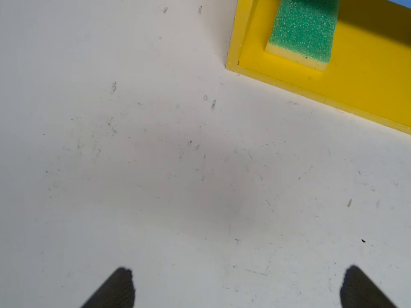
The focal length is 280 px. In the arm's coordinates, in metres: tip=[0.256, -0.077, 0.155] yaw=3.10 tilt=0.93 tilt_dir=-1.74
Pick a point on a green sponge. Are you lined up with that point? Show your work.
Green sponge: pixel (306, 22)
Where the gripper would land if lowered straight down: (203, 269)
Offset right in the picture: about 0.097 m
Offset up in the picture: about 0.223 m
Picture right, in the arm's axes = (cos(yaw), sin(yaw)) = (cos(3.10), sin(3.10)) = (-0.999, 0.042)
Picture up, in the arm's axes = (-sin(yaw), cos(yaw)) = (-0.042, -0.999)
Move = offset right * picture right + offset up * picture up = 0.097 * (-0.999, 0.042) + 0.223 * (-0.042, -0.999) = (-0.106, -0.219) m
Target = tip + move = (0.256, -0.077) + (-0.106, -0.219) = (0.150, -0.296) m
Distance to move = sqrt((-0.106)^2 + (-0.219)^2) = 0.243 m
Lined up (within 0.02 m)? 0.243 >= 0.02, so no
